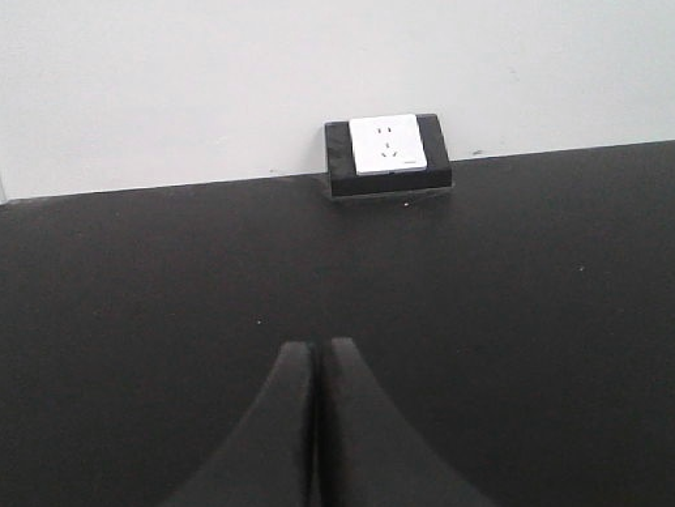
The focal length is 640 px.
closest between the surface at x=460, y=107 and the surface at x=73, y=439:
the surface at x=73, y=439
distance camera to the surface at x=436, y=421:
17 in
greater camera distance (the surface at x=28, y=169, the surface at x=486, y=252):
the surface at x=28, y=169
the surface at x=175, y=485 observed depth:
15 in
